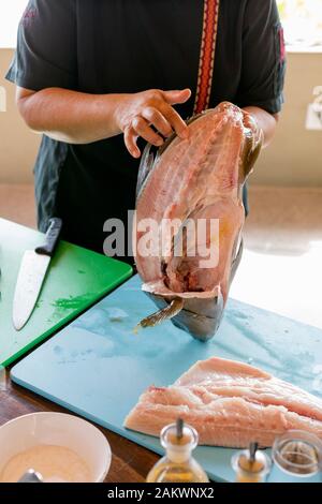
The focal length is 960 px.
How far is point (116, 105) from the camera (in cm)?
187.6
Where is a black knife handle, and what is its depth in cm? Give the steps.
Position in the image: (50, 237)
Edges: (44, 254), (58, 219)
Span in the image = √((58 - 44)² + (254 - 219)²) = 38 px
Real span ≈ 8.6 cm
Distance from the camera = focal length × real span / span in the image = 960 × 8.6 / 38 = 217.3 cm
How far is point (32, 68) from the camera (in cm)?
203.9
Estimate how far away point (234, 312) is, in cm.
197.5
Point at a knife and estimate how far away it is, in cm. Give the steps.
Position in the image: (33, 275)
Edges: (14, 326), (56, 218)
Span in the image = √((56 - 14)² + (326 - 218)²) = 116 px
Real span ≈ 24.7 cm
Distance from the camera = focal length × real span / span in the image = 960 × 24.7 / 116 = 204.4 cm
